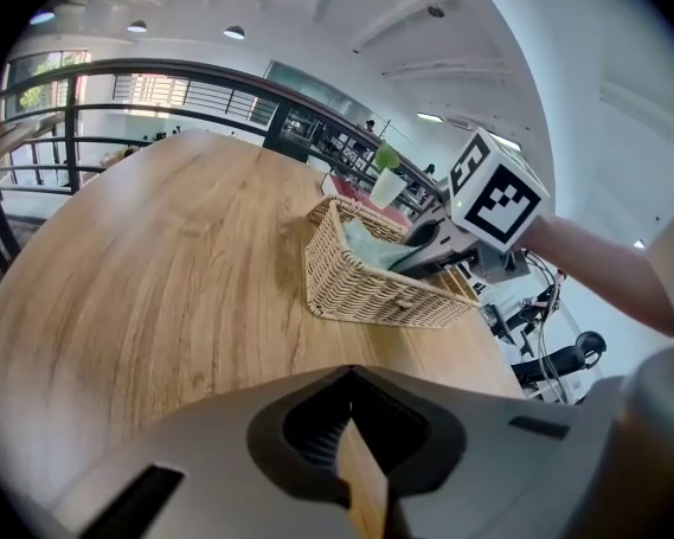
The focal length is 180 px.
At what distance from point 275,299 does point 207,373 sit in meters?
0.098

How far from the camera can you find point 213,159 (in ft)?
1.110

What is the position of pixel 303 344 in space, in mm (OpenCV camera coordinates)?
(-34, 74, 168)

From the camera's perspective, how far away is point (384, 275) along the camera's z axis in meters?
0.162

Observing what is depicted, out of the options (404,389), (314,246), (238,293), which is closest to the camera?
(404,389)

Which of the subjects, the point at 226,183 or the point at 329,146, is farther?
the point at 329,146

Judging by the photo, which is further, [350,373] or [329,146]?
[329,146]

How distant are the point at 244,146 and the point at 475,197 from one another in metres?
0.641

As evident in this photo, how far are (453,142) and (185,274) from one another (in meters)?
6.223

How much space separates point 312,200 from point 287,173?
0.478 ft

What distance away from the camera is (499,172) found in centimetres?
9.1

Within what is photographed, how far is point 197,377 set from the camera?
10.4 centimetres

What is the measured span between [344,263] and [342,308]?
2.39 inches

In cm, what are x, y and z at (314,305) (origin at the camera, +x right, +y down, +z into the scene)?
(-2.5, 4.0, 19.8)

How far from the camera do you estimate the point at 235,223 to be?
23.8 cm

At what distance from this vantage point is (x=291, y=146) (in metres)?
0.795

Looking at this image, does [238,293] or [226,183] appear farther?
[226,183]

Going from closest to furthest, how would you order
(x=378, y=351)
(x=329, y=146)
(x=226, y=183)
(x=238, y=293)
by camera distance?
(x=238, y=293) → (x=378, y=351) → (x=226, y=183) → (x=329, y=146)

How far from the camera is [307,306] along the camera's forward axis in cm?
20.4

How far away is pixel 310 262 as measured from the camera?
9.08 inches

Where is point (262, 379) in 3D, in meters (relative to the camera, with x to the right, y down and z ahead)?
(-0.063, 0.089, 0.127)

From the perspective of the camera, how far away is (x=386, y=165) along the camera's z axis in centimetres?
42.3

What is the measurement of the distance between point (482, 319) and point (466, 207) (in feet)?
1.889
